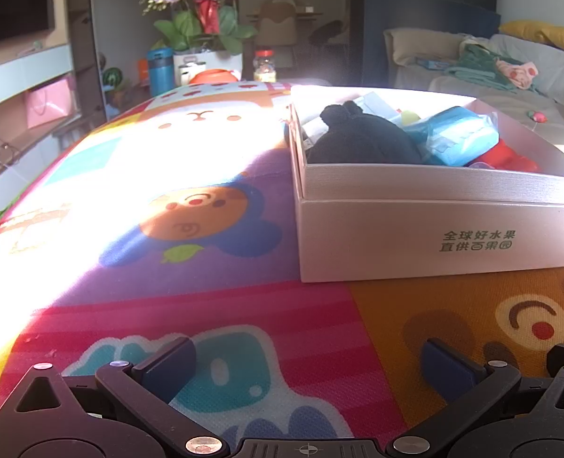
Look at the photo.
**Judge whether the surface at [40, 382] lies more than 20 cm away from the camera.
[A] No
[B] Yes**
[A]

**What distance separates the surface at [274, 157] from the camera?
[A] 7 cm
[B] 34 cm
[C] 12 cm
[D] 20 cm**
[B]

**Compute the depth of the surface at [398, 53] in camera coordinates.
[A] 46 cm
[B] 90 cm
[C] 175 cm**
[C]

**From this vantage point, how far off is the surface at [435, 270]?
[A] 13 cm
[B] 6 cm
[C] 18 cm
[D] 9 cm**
[C]

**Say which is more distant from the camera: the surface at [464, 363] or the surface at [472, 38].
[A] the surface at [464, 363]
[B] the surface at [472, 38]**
[B]

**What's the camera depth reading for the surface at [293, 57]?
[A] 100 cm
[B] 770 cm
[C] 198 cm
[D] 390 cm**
[D]

